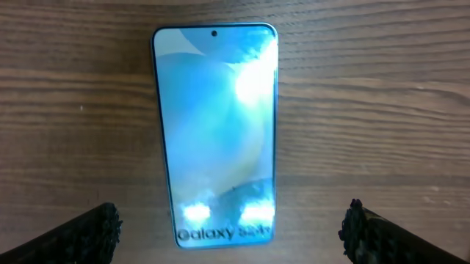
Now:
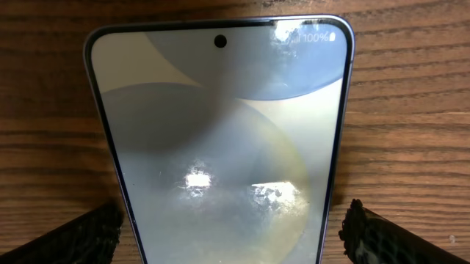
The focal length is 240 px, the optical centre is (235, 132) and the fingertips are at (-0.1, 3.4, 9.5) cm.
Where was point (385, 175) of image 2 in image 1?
[310, 118]
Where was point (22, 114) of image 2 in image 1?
[110, 71]
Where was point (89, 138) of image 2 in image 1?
[145, 87]
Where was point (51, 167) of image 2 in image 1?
[121, 104]
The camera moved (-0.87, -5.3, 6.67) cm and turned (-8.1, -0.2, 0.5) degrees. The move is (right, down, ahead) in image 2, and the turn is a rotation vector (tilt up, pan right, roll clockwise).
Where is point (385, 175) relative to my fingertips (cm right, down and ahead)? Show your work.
In image 1: (310, 118)
Lens distortion: small
Corrected for the turn = (310, 118) rotated by (8.1, 0.2, -0.5) degrees = (312, 83)
Shift in y = 83 - 175 = -92 px
Pixels from centre = 83 - 132 = -49 px
Depth = (focal length · move down - pixels from centre · move ahead) / shift = (240 · (-5.3) - (-49) · 6.67) / (-92) = (-1272 - (-326.83)) / (-92) = -945.17 / (-92) = 10.3 cm
Right of the camera = (x - centre x) · depth / focal length = (385 - 235) · 10.3 / 240 = 6.4 cm
Down from the camera = (y - centre y) · depth / focal length = (175 - 132) · 10.3 / 240 = 1.8 cm
From the fingertips = (right, down, depth) - fingertips = (6.4, 1.8, 10.3) - (-0.1, 3.4, 9.5) = (6.5, -1.6, 0.8) cm
Between the fingers? no
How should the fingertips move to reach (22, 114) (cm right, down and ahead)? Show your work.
In image 1: (110, 71)
Lens distortion: small
Corrected for the turn = (110, 71) rotated by (8.1, 0.2, -0.5) degrees = (104, 35)
Shift in x = 104 - 22 = 82 px
Pixels from centre = 104 - 235 = -131 px
Depth = (focal length · move right - pixels from centre · move ahead) / shift = (240 · (-0.87) - (-131) · 6.67) / 82 = (-208.8 - (-873.77)) / 82 = 664.97 / 82 = 8.1 cm
Right of the camera = (x - centre x) · depth / focal length = (22 - 235) · 8.1 / 240 = -7.2 cm
Down from the camera = (y - centre y) · depth / focal length = (114 - 132) · 8.1 / 240 = -0.6 cm
From the fingertips = (right, down, depth) - fingertips = (-7.2, -0.6, 8.1) - (-0.1, 3.4, 9.5) = (-7.1, -4.0, -1.4) cm
Between the fingers? no
